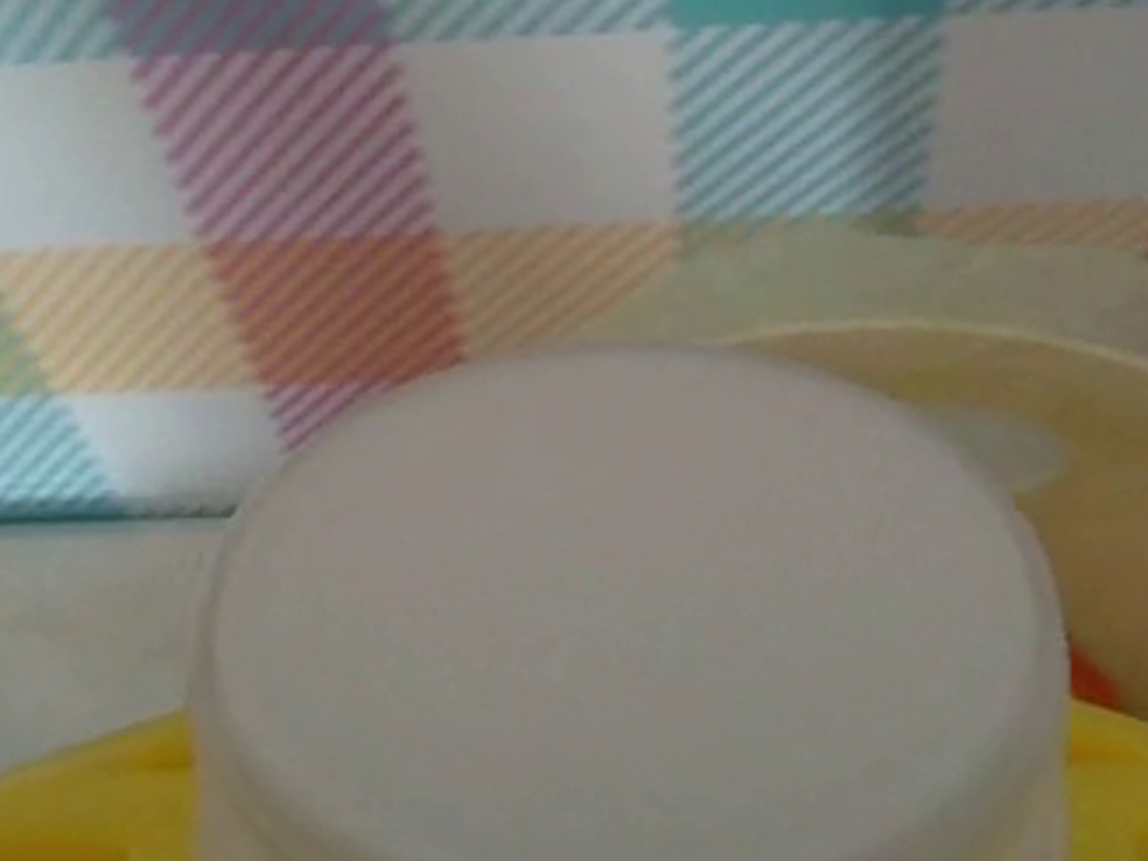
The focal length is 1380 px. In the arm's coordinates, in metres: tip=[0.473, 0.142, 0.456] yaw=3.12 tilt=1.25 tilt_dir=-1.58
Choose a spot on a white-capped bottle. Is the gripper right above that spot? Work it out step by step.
White-capped bottle: at (631, 670)
Where the gripper would land: (628, 754)
Offset right in the picture ~ 0.001 m
Offset up in the picture ~ -0.011 m (as if seen from straight overhead; perspective puts the point's pixel above the landing spot)
Picture right, in the arm's axes = (cos(yaw), sin(yaw)) = (cos(3.12), sin(3.12)) = (-1.000, 0.022)
Picture up, in the arm's axes = (-sin(yaw), cos(yaw)) = (-0.022, -1.000)
Move = offset right * picture right + offset up * picture up = 0.001 * (-1.000, 0.022) + (-0.011) * (-0.022, -1.000) = (-0.001, 0.011) m
Goal = tip + move = (0.473, 0.142) + (-0.001, 0.011) = (0.472, 0.153) m
Distance to move = sqrt((-0.001)**2 + 0.011**2) = 0.011 m
Lined up (within 0.02 m)? 0.011 < 0.02, so yes
